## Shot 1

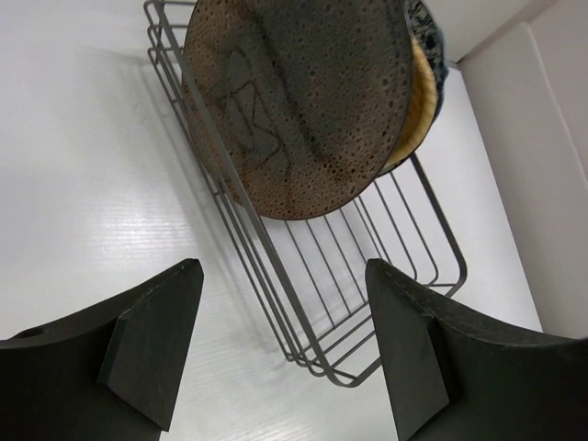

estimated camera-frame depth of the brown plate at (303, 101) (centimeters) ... 32.5
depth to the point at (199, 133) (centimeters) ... 38.8
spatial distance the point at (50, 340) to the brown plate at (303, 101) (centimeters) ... 29.6
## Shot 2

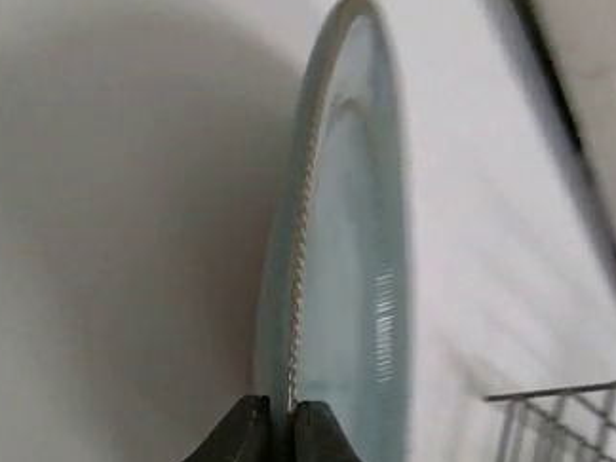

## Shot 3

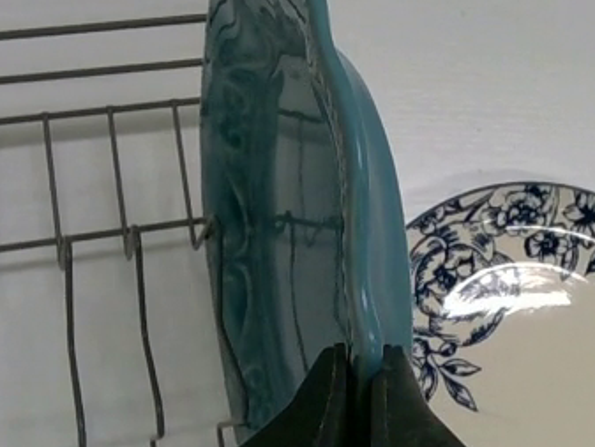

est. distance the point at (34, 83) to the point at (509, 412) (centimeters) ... 29.4
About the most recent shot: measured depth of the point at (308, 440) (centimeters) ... 9.3
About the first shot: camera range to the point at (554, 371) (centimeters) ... 4.6
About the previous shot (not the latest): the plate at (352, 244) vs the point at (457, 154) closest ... plate at (352, 244)
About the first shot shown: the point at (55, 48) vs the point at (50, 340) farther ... point at (55, 48)
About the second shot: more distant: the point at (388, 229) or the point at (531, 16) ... point at (531, 16)
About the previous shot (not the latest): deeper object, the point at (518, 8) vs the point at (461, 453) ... point at (518, 8)
